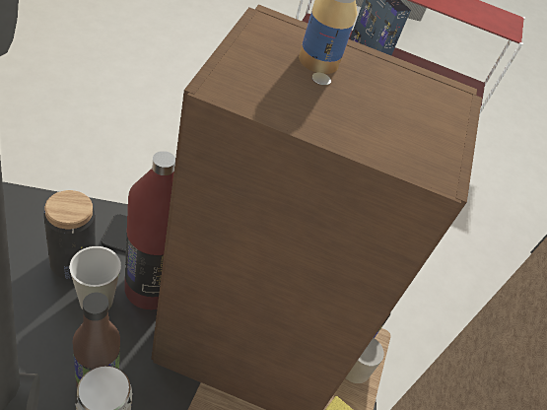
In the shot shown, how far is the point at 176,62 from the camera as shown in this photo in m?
2.751

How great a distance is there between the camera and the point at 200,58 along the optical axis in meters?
2.809

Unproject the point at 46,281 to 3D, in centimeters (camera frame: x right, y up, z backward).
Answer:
(-37.3, -12.6, -97.7)

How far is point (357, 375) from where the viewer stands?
952mm

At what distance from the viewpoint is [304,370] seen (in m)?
0.792

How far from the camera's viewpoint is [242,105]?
537mm

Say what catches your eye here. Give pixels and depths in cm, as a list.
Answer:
- bottle [96, 337]: 74.4 cm

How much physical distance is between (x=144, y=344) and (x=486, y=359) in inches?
29.79

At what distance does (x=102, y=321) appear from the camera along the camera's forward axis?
2.386 ft

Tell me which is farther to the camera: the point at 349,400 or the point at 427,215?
the point at 349,400

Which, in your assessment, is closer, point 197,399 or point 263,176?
point 263,176

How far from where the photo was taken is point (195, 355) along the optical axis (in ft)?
2.827

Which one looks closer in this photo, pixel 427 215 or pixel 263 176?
pixel 427 215

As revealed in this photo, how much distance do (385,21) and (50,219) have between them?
57.05 inches

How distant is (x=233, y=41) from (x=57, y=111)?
1.971 meters

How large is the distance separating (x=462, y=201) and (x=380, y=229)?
0.085 meters

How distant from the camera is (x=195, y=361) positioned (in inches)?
34.43

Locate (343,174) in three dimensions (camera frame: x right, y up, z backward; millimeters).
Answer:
(64, 27, -536)
